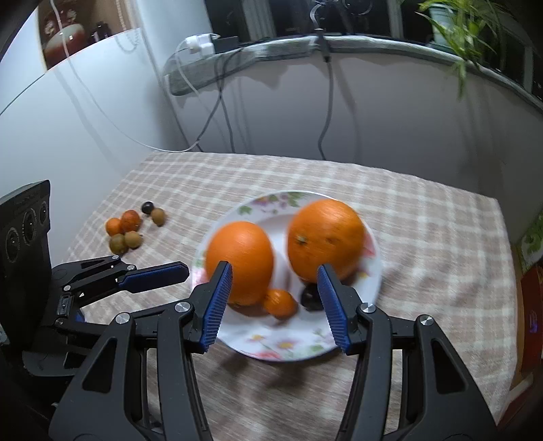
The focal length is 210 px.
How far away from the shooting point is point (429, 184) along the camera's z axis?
24.7 centimetres

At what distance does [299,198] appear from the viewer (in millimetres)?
235

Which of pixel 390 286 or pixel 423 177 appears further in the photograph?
pixel 423 177

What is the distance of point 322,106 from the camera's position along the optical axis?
0.388 metres

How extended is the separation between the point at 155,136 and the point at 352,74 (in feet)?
1.808

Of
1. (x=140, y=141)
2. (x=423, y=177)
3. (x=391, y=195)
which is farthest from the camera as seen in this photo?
(x=140, y=141)

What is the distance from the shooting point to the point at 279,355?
0.129 m

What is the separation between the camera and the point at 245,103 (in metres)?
0.454

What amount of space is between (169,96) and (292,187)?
52.0 centimetres

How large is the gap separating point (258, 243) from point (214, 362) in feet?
0.403

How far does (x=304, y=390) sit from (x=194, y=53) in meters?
0.672

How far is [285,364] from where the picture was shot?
0.475 ft

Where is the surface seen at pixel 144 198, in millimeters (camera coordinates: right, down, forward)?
(-256, -32, 360)

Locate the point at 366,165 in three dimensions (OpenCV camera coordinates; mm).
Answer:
(219, -115, 446)

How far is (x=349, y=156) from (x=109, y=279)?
0.487 metres

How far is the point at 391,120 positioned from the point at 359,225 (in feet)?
1.047

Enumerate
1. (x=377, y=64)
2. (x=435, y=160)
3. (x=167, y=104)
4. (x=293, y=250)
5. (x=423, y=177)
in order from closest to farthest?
(x=293, y=250) < (x=377, y=64) < (x=435, y=160) < (x=423, y=177) < (x=167, y=104)

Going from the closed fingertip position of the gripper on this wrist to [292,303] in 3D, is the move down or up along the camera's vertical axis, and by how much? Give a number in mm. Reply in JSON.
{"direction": "down", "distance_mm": 40}

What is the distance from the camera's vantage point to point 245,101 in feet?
1.478

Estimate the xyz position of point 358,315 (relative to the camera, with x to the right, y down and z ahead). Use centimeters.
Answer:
(3.5, 4.1, 7.2)

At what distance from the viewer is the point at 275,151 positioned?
0.533m

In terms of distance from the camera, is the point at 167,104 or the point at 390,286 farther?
the point at 167,104

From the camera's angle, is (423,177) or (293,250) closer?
(293,250)

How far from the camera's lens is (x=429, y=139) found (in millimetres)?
322

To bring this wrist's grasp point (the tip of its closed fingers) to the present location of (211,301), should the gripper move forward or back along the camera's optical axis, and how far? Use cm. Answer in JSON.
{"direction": "back", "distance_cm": 4.9}

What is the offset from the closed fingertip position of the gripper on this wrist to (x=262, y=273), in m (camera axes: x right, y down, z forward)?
(-0.010, 0.010, 0.031)

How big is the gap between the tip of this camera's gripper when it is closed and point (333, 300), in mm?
51
